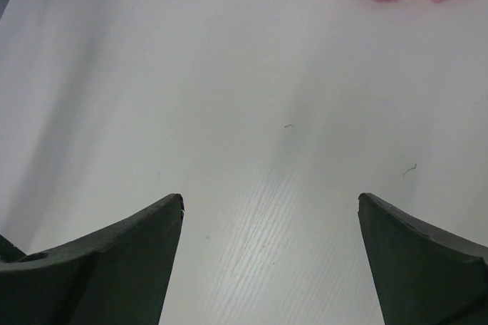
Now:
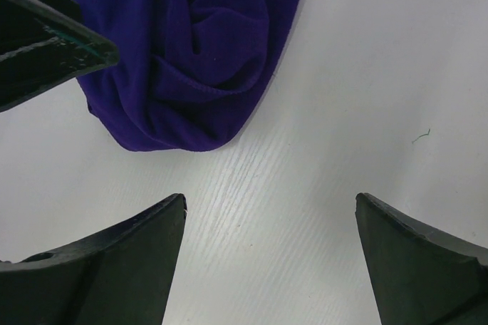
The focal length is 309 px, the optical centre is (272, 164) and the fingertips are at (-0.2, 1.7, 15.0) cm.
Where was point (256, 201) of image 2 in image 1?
[278, 225]
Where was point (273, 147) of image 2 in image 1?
[291, 182]
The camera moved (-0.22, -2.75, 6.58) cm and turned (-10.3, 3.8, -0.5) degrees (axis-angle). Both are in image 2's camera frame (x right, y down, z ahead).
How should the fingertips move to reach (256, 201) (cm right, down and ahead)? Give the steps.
Match in image 1: (278, 225)
Lens distortion: small
With the camera's turn undone = (278, 225) rotated by (10.3, -3.8, 0.5) degrees = (257, 169)
Parallax in y = 169 - 201 = -32 px
Pixels from centre = 169 - 164 = 5 px
Depth = (focal length × move down - pixels from centre × move ahead) / parallax = (309 × (-2.75) - 5 × 6.58) / (-32) = (-849.75 - 32.9) / (-32) = -882.65 / (-32) = 27.6 cm
Right of the camera = (x - centre x) × depth / focal length = (256 - 272) × 27.6 / 309 = -1.4 cm
Down from the camera = (y - centre y) × depth / focal length = (201 - 164) × 27.6 / 309 = 3.3 cm
Offset = (right, down, depth) - fingertips = (-1.4, 3.3, 27.6) - (-0.2, 1.7, 15.0) = (-1.2, 1.6, 12.6) cm
Is that point where the fingertips would close? no
